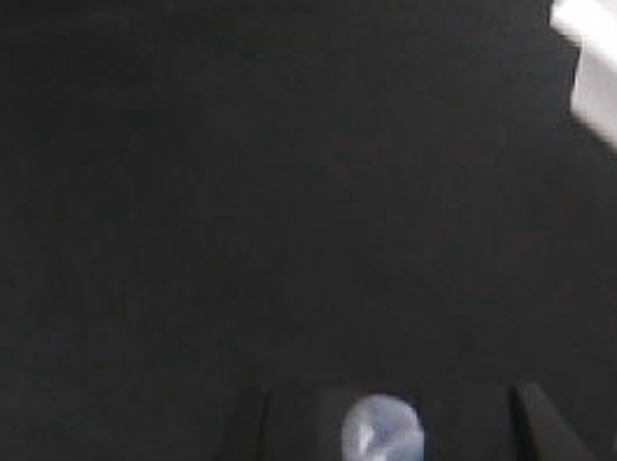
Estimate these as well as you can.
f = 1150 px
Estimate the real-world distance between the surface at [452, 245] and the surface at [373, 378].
97mm.
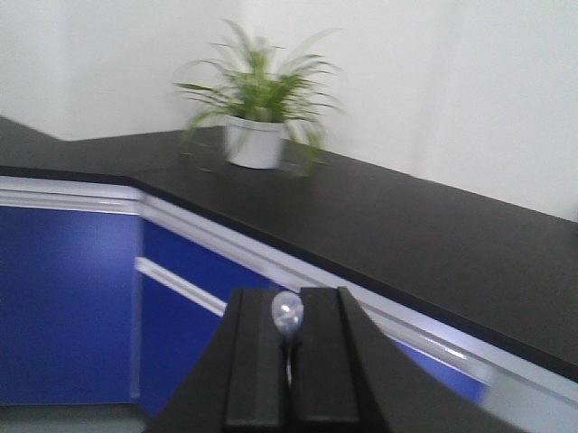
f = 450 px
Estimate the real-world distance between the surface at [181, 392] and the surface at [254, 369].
14mm.
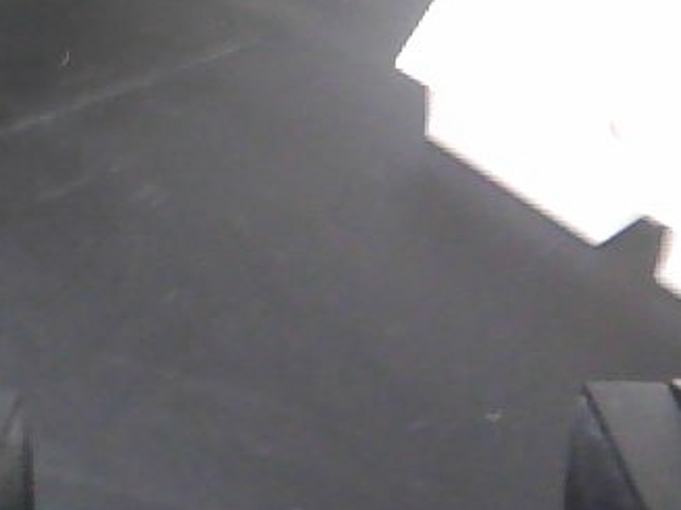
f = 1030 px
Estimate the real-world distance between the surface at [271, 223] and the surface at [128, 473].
185mm.
